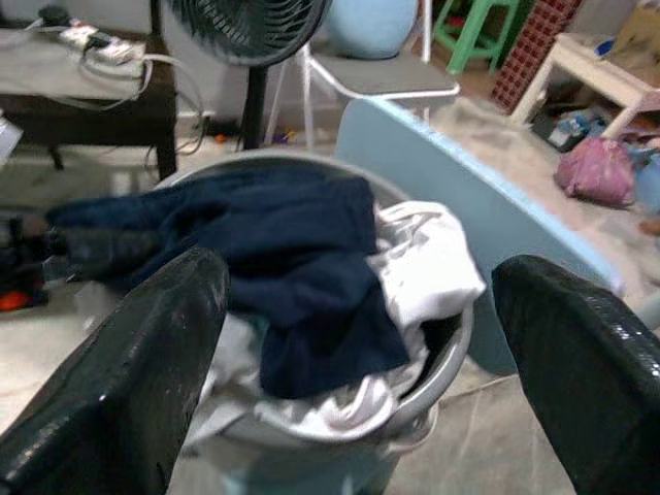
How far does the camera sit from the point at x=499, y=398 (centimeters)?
96.0 cm.
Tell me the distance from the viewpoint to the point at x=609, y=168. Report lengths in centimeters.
146.1 cm.
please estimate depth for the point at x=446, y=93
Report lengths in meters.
1.061 m.
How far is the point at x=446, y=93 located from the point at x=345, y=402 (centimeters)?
97.1 cm.
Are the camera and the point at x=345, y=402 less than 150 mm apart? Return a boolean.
False
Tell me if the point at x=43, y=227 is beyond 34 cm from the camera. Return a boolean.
False
